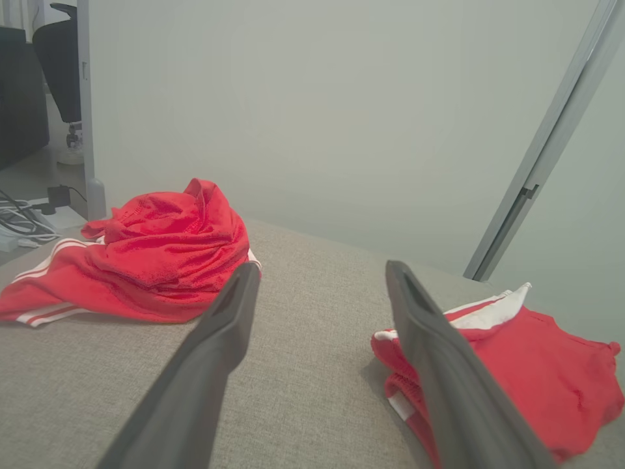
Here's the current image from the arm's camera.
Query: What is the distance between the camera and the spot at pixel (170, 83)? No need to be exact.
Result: Depth: 66 cm.
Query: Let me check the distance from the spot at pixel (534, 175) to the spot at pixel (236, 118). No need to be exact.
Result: Somewhere around 64 cm.
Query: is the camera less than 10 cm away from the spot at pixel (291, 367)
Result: no
